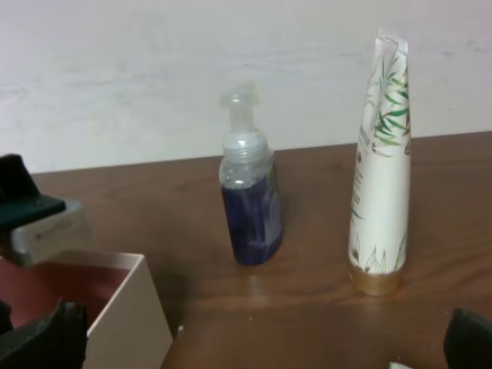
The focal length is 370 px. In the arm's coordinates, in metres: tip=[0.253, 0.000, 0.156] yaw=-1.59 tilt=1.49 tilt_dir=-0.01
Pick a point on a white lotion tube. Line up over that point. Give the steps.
White lotion tube: at (381, 182)
Going straight down, the gripper lands: below the picture
Offset right in the picture ≈ 0.078 m
Offset up in the picture ≈ 0.174 m
Picture right, in the arm's axes = (cos(yaw), sin(yaw)) = (cos(-1.59), sin(-1.59)) = (-0.019, -1.000)
Picture up, in the arm's axes = (-sin(yaw), cos(yaw)) = (1.000, -0.019)
Move = offset right × picture right + offset up × picture up = 0.078 × (-0.019, -1.000) + 0.174 × (1.000, -0.019) = (0.173, -0.081) m
Target = tip + move = (0.253, 0.000) + (0.173, -0.081) = (0.426, -0.081) m
Length of the move = √(0.173² + (-0.081)²) = 0.191 m
Lined up already (within 0.02 m)? 0.191 ≥ 0.02, so no
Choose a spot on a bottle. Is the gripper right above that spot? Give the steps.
Bottle: at (248, 175)
Going straight down, the gripper lands: below the picture
Offset right in the picture ≈ -0.024 m
Offset up in the picture ≈ 0.231 m
Picture right, in the arm's axes = (cos(yaw), sin(yaw)) = (cos(-1.59), sin(-1.59)) = (-0.019, -1.000)
Picture up, in the arm's axes = (-sin(yaw), cos(yaw)) = (1.000, -0.019)
Move = offset right × picture right + offset up × picture up = -0.024 × (-0.019, -1.000) + 0.231 × (1.000, -0.019) = (0.231, 0.020) m
Target = tip + move = (0.253, 0.000) + (0.231, 0.020) = (0.484, 0.020) m
Length of the move = √(0.231² + 0.020²) = 0.232 m
Lined up (within 0.02 m)? 0.232 ≥ 0.02, so no
